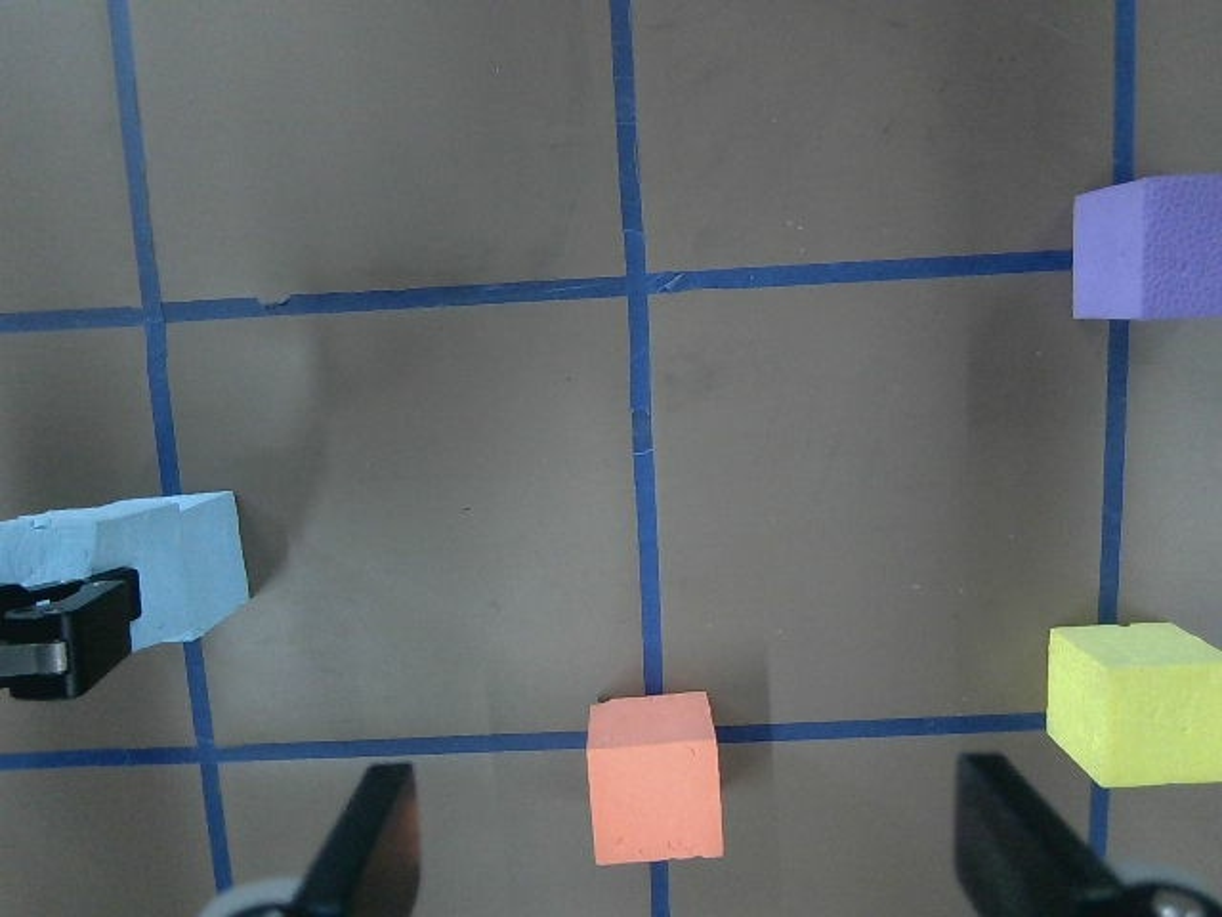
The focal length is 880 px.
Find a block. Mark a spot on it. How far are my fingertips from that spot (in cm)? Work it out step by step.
Where the fingertips would meet: pixel (682, 784), depth ≈ 16.0 cm
Block: pixel (652, 746), depth ≈ 40.9 cm
Ahead = object depth - fingertip depth = 40.9 - 16.0 = 24.9 cm
Right of the fingertips ≈ 0.3 cm
Down from the fingertips ≈ 7.6 cm
Straight-line distance = √(ahead² + right² + down²) = √(24.9² + 0.3² + 7.6²) = 26.0 cm
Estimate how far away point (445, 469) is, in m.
0.453
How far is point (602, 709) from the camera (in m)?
0.455
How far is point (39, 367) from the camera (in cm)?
44.9
